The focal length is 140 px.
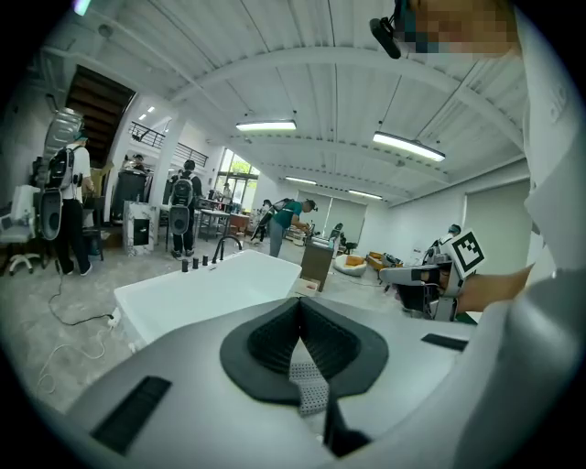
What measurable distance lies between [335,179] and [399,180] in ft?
6.847

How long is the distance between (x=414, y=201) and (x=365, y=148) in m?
2.901

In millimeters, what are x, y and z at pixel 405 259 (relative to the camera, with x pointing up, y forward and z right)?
(-943, 3697, 3582)

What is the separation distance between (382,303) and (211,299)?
302.2 cm

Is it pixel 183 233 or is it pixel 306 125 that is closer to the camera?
pixel 183 233

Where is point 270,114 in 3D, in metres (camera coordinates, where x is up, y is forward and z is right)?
(2.230, 2.165, -0.443)

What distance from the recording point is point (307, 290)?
7.184ft

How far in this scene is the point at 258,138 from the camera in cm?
304.0

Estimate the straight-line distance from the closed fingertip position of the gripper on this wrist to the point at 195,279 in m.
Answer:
1.133

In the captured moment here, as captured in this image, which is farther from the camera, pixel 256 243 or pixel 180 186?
pixel 256 243

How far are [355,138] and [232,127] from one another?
2.847 metres

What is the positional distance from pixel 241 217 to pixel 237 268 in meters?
3.528

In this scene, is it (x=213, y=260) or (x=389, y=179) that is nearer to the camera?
(x=213, y=260)

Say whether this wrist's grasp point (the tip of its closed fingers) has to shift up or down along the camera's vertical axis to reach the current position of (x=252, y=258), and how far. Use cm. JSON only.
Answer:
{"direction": "down", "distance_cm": 29.3}

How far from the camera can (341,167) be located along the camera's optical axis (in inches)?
152.45

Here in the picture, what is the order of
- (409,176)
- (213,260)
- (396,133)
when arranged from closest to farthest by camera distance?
(213,260) < (396,133) < (409,176)

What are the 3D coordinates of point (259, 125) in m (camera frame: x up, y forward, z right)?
(1.868, 2.063, -0.604)

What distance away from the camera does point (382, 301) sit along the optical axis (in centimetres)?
244.4

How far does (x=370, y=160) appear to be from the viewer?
3.034 m

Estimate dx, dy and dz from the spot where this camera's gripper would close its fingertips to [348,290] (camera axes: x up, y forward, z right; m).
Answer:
(-1.239, 2.595, 1.159)

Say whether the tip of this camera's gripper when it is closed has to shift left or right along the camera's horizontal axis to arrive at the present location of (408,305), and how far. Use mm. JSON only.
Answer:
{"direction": "right", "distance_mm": 213}

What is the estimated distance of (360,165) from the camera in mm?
3438

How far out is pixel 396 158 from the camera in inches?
94.23

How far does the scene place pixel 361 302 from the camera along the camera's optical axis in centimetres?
229.9

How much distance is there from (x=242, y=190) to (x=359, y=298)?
16.202 ft

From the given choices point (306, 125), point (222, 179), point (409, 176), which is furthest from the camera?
point (222, 179)

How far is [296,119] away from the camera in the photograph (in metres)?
2.218
